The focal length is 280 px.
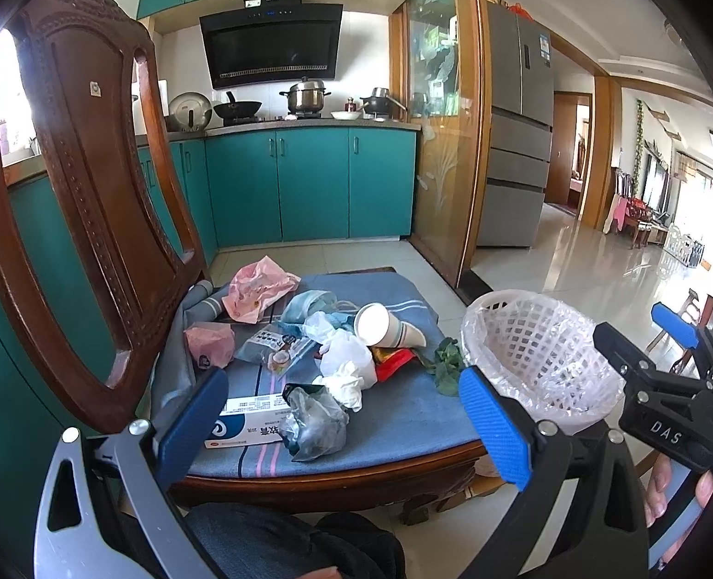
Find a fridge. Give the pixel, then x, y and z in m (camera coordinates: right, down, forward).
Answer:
(514, 145), at (1.062, -0.949, 1.476)

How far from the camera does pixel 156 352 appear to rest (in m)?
0.28

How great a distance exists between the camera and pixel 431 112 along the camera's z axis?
1375 mm

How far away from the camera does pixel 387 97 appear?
1.64m

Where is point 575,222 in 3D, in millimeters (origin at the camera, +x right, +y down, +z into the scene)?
(3167, -956, 3078)

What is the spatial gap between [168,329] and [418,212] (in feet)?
5.49

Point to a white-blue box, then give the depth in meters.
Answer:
(248,421), 0.256 meters

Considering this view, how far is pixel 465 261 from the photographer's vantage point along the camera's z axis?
1.33 m

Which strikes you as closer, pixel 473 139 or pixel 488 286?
pixel 473 139

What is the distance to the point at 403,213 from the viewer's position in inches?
70.51

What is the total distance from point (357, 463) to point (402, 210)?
1.71 m

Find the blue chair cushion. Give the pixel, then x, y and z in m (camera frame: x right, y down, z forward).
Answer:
[399,421], at (0.049, 0.145, 0.287)

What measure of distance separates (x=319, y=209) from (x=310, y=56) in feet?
3.74

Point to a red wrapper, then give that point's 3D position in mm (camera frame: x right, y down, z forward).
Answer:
[393,361], at (45, 86, 332)

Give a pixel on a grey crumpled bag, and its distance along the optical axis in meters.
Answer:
[314,423], 0.224 meters

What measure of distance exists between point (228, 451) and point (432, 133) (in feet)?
5.54

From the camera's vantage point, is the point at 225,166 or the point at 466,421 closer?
the point at 466,421

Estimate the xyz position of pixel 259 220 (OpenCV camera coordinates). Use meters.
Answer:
(-0.586, -0.421, 1.612)

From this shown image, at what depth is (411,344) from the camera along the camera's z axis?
0.36 metres

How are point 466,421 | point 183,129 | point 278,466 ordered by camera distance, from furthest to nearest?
point 183,129, point 466,421, point 278,466

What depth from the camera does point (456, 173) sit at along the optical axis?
1.25 m

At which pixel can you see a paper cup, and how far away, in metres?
[386, 326], 0.327 metres

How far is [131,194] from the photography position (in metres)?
0.28
